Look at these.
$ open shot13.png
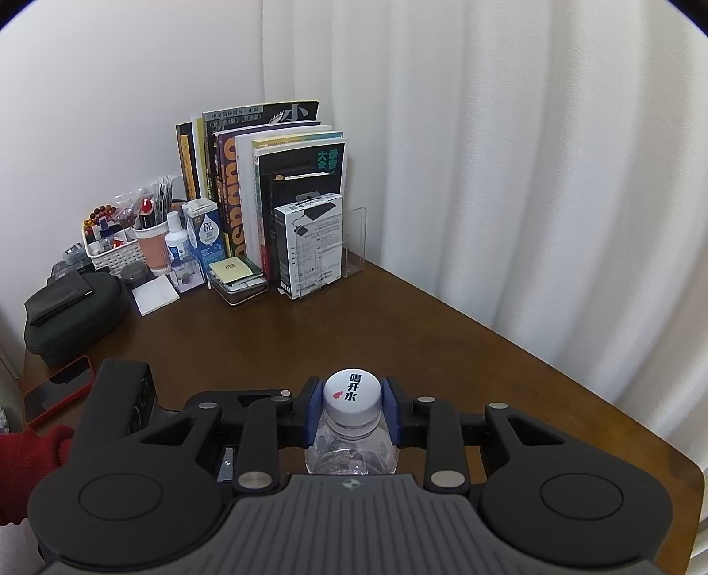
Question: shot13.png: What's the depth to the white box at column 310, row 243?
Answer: 481 mm

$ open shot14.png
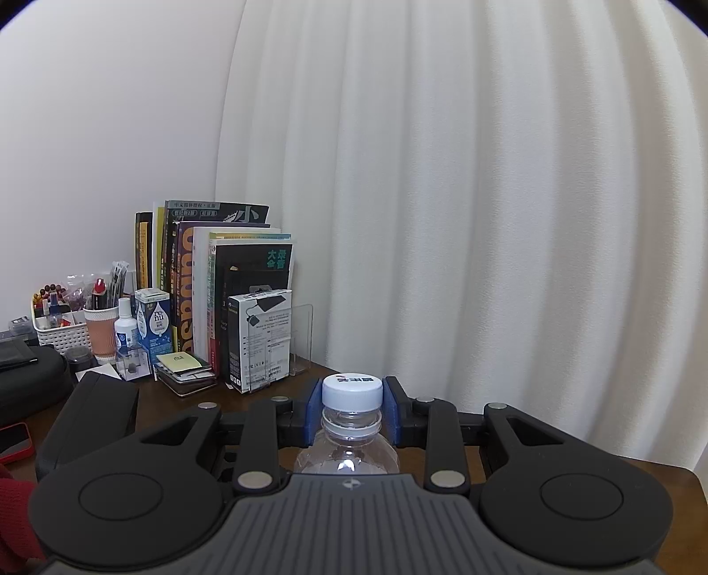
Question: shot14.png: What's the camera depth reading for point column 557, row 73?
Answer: 335 mm

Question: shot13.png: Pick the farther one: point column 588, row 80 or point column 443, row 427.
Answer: Point column 588, row 80

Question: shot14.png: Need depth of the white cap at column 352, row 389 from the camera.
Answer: 127 mm

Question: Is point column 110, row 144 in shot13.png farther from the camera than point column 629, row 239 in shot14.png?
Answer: Yes

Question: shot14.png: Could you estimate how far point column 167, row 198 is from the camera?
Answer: 716 mm

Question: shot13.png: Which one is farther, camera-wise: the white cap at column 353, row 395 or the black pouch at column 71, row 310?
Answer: The black pouch

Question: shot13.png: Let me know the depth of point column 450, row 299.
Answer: 544 mm

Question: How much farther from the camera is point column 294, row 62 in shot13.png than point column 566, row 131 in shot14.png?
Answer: 207 mm

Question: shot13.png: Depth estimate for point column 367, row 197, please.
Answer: 588 mm

